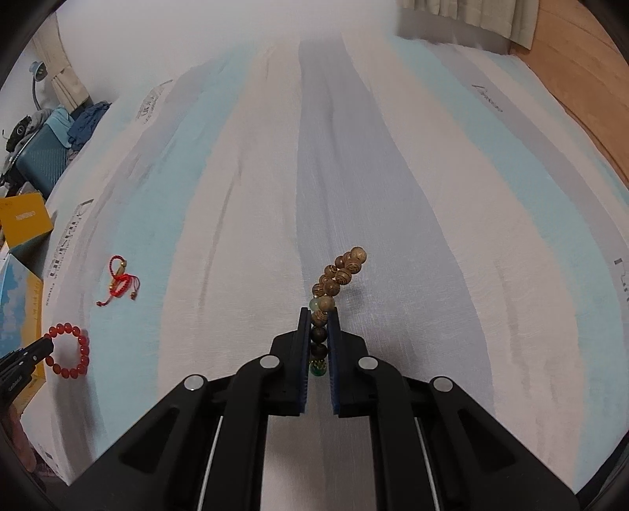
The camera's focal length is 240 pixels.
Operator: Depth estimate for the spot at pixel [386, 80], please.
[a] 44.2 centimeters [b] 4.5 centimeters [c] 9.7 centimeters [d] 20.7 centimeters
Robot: a
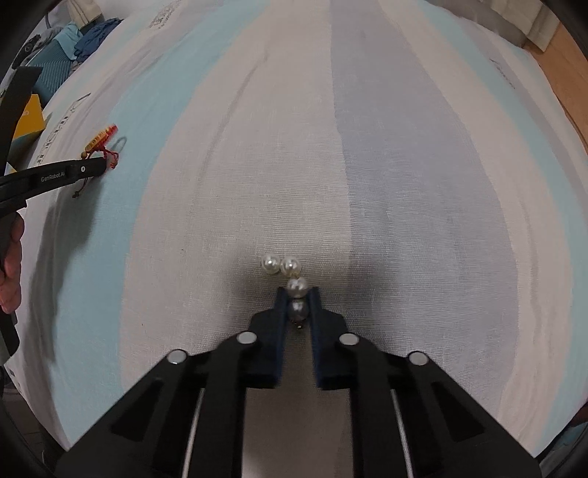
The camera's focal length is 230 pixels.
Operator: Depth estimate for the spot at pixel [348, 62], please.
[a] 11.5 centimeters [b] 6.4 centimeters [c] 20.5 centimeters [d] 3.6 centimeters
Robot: c
